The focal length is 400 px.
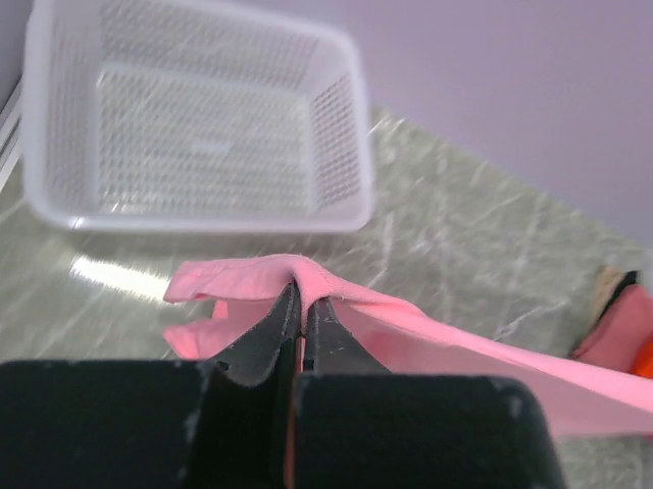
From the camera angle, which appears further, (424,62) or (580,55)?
(424,62)

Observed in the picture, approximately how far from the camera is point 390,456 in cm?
3.0

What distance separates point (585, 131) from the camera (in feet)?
1.946

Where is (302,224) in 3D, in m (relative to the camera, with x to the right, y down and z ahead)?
(-0.024, -0.025, 0.437)

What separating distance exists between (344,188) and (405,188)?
6.53 inches

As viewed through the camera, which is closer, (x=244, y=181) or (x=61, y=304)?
(x=61, y=304)

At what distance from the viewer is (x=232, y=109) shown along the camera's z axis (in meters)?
0.539

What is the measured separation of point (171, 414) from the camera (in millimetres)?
32

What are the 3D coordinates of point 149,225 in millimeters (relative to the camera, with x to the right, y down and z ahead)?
(-165, -20, 373)

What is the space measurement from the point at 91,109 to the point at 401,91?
422 millimetres

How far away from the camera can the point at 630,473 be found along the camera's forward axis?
2.338ft

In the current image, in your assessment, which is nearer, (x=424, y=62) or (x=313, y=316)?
(x=313, y=316)

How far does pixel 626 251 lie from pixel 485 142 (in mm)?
445

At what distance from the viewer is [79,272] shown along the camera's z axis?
437 millimetres

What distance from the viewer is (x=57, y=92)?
39.3cm

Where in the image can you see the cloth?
(439, 341)

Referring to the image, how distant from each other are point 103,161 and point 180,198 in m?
0.094

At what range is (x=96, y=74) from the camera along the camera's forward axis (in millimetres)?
473
